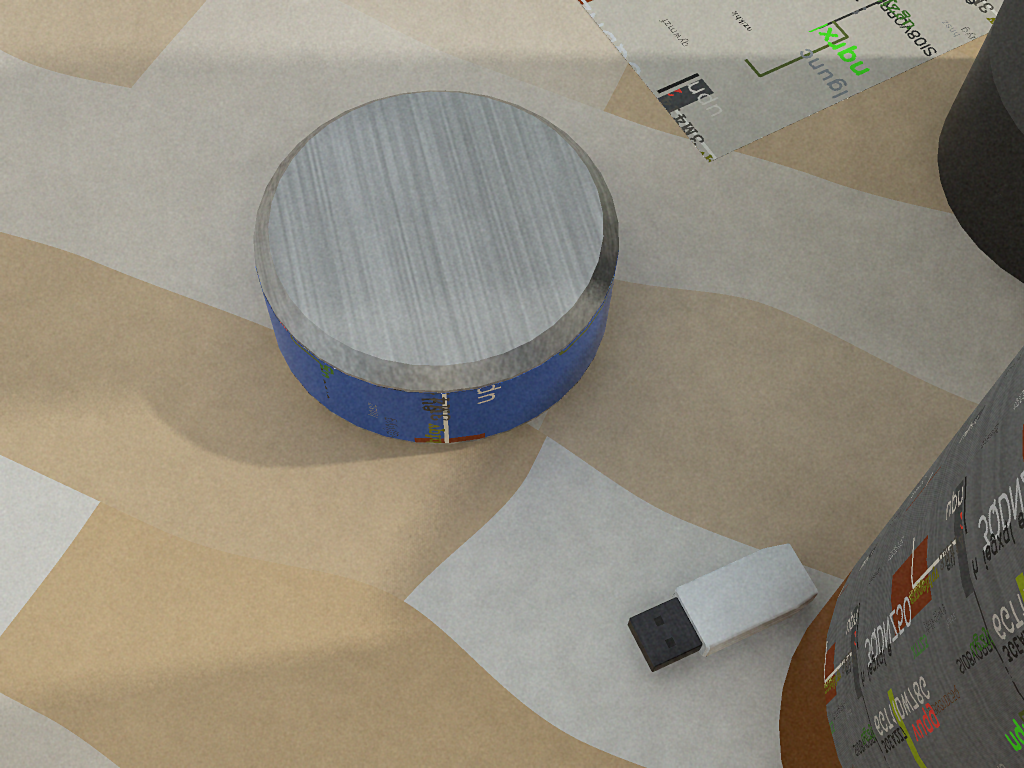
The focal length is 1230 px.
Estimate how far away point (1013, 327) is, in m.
0.315
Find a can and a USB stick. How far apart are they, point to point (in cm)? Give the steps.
Can: at (437, 265), depth ≈ 27.8 cm
USB stick: at (724, 607), depth ≈ 27.0 cm
Offset across the image ≈ 9.8 cm
Depth offset = 27.8 − 27.0 = 0.8 cm
Total distance = √(offset across the image² + depth offset²) = √(9.8² + 0.8²) = 9.8 cm
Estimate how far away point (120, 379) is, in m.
0.302
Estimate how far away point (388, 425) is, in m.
0.285
